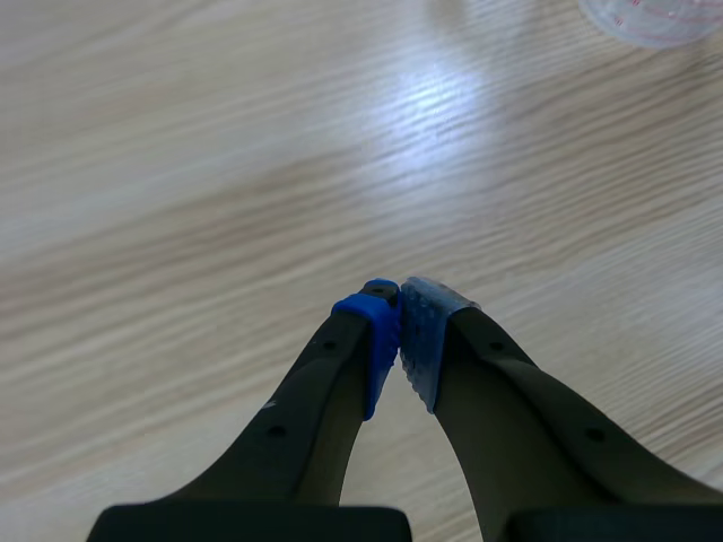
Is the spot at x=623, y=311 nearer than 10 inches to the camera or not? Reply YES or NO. YES
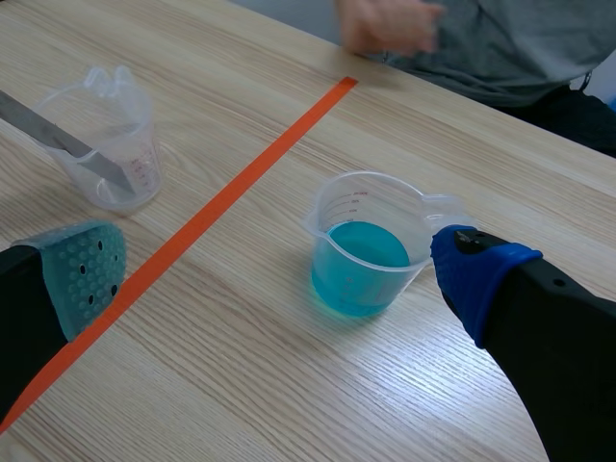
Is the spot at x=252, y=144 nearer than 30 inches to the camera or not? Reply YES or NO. YES
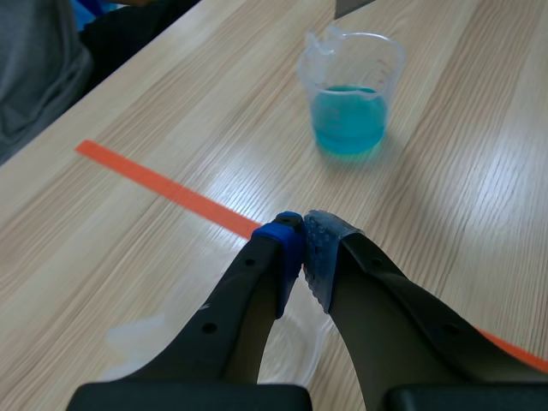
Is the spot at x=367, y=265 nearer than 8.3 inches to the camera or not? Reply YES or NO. YES
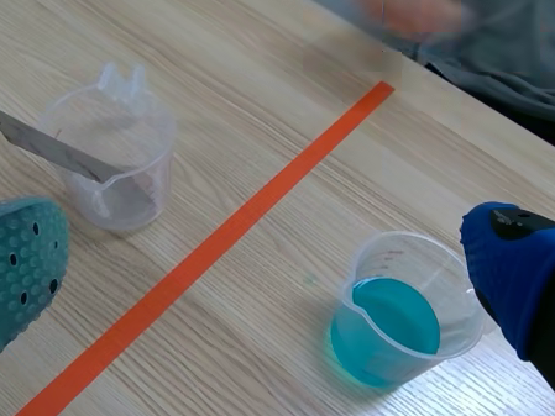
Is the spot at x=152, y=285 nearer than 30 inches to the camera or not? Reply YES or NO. YES
